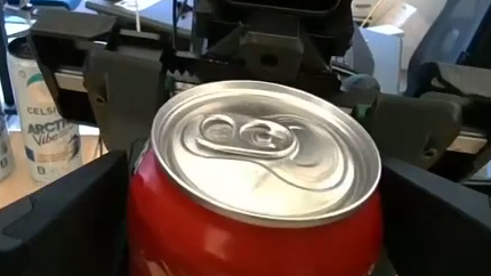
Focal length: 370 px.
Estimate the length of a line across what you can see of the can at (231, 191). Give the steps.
Actual size ≈ 5.4 cm
Endpoints: (129, 191), (376, 191)
Size in pixels = 376 - 129 = 247 px
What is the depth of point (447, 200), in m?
0.072
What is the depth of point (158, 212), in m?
0.078
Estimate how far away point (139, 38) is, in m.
0.142
